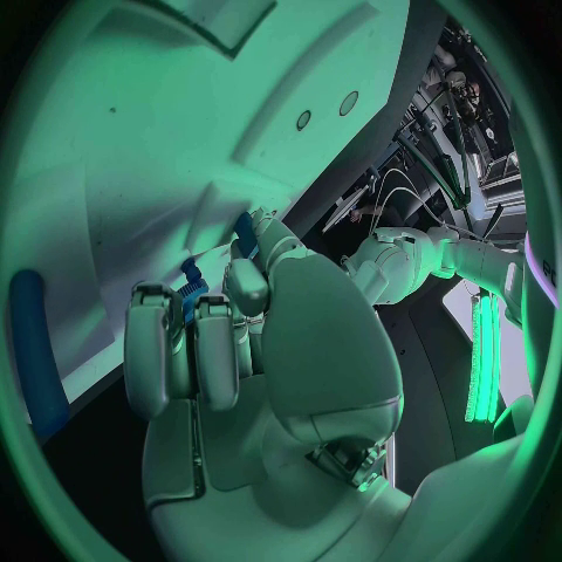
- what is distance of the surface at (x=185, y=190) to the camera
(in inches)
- 2.8 inches
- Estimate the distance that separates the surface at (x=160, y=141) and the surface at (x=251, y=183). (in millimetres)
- 72 millimetres
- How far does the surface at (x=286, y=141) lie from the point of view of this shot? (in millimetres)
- 87 millimetres
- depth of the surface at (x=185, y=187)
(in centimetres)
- 7.0 centimetres
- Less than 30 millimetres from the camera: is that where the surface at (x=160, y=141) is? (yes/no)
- No
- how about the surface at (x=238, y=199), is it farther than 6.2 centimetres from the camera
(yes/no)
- Yes
